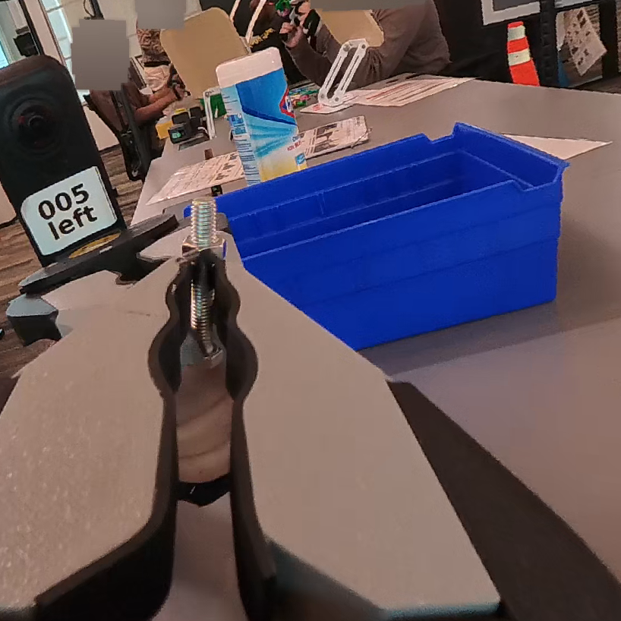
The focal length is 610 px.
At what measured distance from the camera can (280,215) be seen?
62.4 centimetres

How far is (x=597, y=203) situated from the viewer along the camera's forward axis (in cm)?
63.1

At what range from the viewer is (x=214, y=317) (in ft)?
0.426

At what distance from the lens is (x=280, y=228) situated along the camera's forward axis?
62.9cm

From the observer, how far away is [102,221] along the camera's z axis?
0.911 feet

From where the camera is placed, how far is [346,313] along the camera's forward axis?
1.518ft

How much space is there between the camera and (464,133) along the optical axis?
1.950ft

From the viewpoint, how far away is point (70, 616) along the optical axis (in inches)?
2.39

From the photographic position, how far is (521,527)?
0.255 ft
